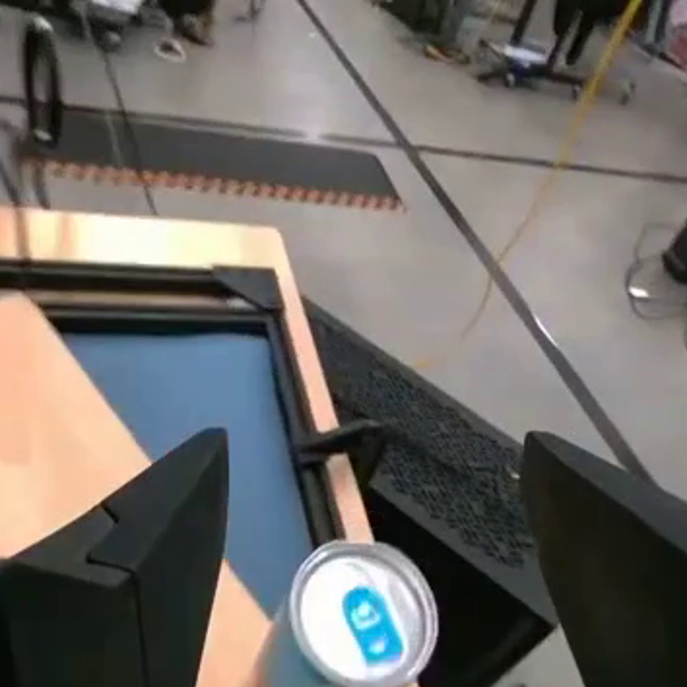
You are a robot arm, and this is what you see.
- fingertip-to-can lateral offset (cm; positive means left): 0.2
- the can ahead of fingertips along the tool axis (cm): 6.9
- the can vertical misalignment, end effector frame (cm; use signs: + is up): -10.6
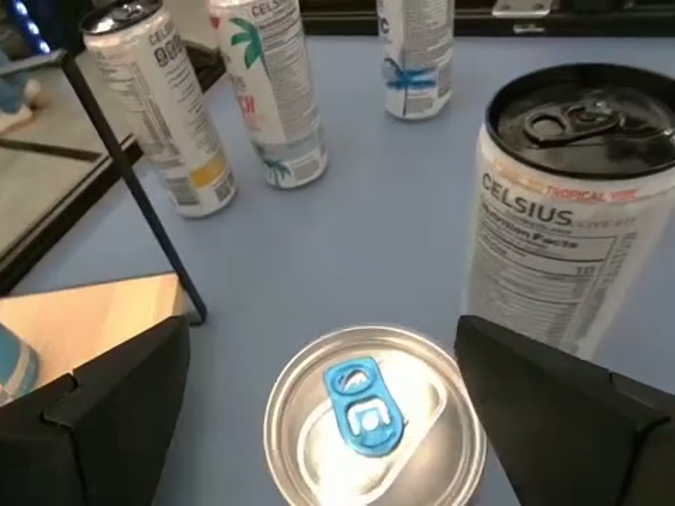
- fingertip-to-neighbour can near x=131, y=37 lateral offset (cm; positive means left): 10.0
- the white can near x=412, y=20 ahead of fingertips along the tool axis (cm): 27.8
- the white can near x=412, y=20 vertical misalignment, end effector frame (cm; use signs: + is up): 10.6
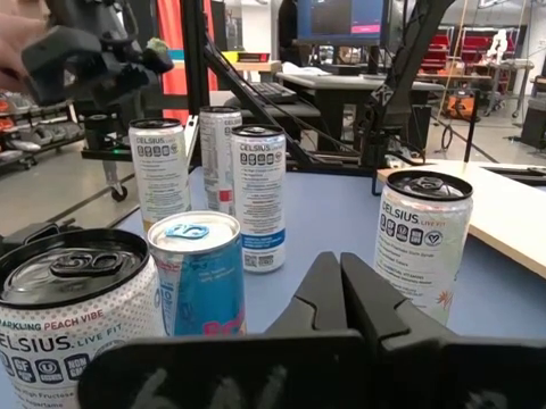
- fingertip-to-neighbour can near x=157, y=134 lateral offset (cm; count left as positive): 17.2
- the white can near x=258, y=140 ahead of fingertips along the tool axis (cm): 26.1
